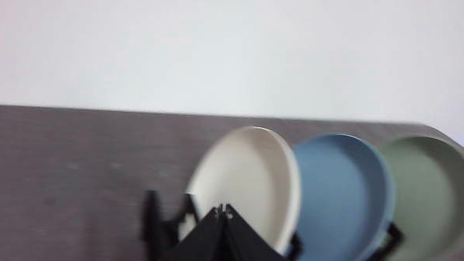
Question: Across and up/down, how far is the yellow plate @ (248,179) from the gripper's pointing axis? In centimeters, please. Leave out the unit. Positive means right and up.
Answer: (+3.3, -12.8)

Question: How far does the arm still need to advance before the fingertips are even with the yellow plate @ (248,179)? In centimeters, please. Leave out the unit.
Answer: 29.3

